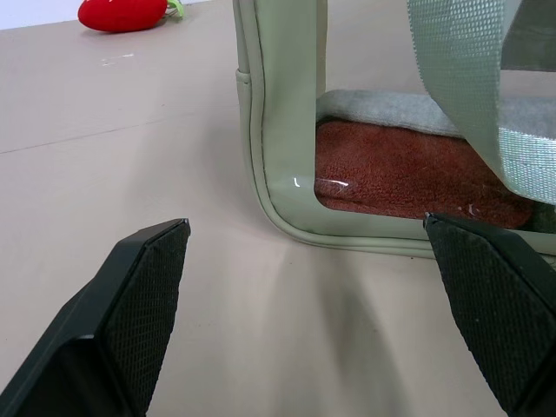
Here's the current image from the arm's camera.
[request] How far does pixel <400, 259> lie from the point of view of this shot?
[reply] Around 0.142 meters.
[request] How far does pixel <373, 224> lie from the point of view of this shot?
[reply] Around 0.148 meters.
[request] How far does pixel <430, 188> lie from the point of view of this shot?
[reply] Around 0.156 meters.
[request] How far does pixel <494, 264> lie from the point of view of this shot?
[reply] Around 0.070 meters.
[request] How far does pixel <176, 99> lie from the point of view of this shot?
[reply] Around 0.268 meters.
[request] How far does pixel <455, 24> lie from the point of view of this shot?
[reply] Around 0.096 meters.
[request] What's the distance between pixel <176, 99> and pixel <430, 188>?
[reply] Around 0.202 meters.
